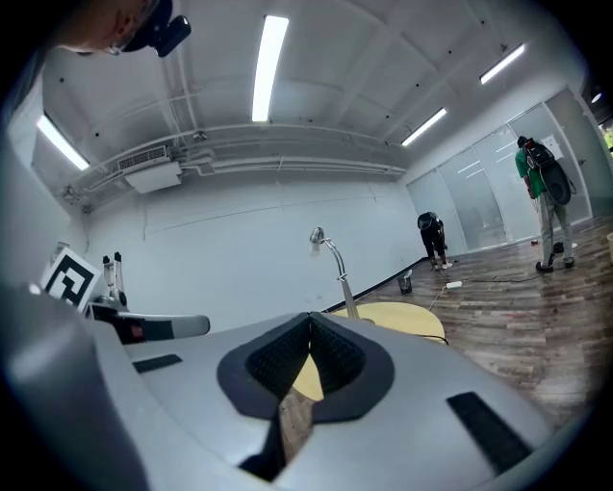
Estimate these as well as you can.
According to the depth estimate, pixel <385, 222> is 353 cm from the camera.
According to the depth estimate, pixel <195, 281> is 205 cm from the camera.
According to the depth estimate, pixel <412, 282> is 255 cm from the camera.
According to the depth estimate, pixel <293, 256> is 265 cm from the camera.
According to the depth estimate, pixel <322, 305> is 262 cm from the camera.
